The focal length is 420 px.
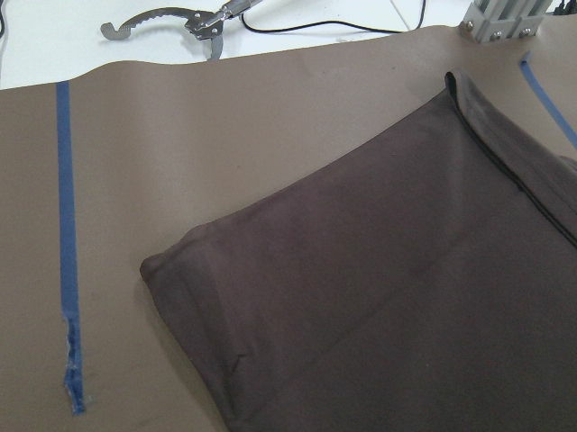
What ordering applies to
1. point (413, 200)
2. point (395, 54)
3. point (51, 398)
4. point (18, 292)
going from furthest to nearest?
1. point (395, 54)
2. point (413, 200)
3. point (18, 292)
4. point (51, 398)

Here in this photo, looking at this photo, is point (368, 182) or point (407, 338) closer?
point (407, 338)

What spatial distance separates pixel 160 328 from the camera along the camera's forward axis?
25.1 centimetres

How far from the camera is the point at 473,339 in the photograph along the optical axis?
25.9cm

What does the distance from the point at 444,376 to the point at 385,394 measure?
0.038 meters

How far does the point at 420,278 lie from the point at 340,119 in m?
0.144

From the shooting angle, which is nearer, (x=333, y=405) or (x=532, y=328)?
(x=333, y=405)

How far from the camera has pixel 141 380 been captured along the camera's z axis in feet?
0.775

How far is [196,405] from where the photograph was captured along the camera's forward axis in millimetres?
232

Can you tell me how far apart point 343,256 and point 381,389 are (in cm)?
8.5

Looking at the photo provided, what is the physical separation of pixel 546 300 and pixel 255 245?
0.641ft

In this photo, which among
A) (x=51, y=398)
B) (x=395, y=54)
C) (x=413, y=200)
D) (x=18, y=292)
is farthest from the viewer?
(x=395, y=54)

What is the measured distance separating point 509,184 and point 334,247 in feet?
0.490

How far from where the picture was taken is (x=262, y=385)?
239 millimetres

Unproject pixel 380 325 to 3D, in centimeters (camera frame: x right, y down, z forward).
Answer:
(5.6, 6.6, 26.0)

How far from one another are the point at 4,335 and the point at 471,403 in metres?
0.274

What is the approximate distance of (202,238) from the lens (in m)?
0.282

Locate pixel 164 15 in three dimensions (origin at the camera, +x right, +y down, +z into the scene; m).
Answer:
(-0.160, -0.262, 0.540)

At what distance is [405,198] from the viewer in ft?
1.010

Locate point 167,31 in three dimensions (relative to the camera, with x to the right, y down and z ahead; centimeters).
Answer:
(-15.5, -24.0, 53.5)

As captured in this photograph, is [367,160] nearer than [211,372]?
No

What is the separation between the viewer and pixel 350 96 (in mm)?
355

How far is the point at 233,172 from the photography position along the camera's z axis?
309 mm
